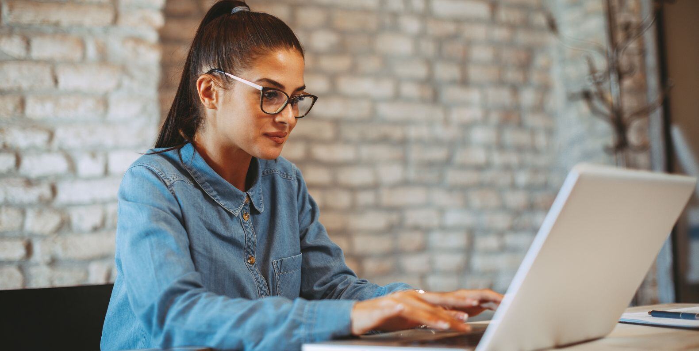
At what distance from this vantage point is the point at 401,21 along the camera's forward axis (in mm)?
3164

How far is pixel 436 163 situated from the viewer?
321 centimetres

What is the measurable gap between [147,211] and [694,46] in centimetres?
357

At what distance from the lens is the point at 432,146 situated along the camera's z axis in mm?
3205

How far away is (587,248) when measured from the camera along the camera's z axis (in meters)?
0.84

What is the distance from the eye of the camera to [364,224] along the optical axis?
9.84 ft

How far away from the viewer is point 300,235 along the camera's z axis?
162 centimetres

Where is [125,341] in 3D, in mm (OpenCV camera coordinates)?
(-493, 365, 1295)

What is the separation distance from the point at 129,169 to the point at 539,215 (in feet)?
8.79

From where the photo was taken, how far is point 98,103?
2.26 metres

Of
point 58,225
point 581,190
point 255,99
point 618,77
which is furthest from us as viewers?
point 618,77

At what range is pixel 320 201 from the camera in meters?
2.91

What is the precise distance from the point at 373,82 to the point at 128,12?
4.13ft

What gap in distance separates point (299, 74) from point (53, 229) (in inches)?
51.0

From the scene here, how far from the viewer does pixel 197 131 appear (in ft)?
4.87

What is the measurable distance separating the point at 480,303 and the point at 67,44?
6.18 ft

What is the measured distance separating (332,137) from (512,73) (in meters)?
1.20

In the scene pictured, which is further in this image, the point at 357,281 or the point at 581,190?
the point at 357,281

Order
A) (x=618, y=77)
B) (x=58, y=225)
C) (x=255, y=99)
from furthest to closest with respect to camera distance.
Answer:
1. (x=618, y=77)
2. (x=58, y=225)
3. (x=255, y=99)

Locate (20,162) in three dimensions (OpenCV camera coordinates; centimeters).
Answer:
(-121, -5, 216)

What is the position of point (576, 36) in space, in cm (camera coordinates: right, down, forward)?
(131, -80, 340)

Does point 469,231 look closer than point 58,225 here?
No

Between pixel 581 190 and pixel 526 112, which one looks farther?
pixel 526 112
